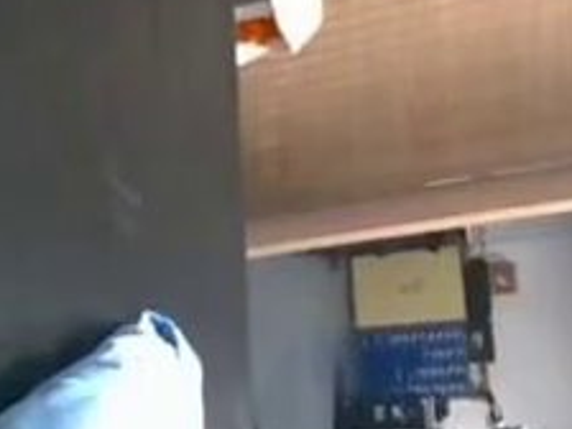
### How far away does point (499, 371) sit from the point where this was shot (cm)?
~705.4 cm

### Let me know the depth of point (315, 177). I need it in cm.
~210.7 cm

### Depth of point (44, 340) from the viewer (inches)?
~12.3 in

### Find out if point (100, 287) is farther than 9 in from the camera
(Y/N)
Y

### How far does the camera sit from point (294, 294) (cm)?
~509.3 cm

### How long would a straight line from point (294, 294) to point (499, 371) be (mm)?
~2685 mm

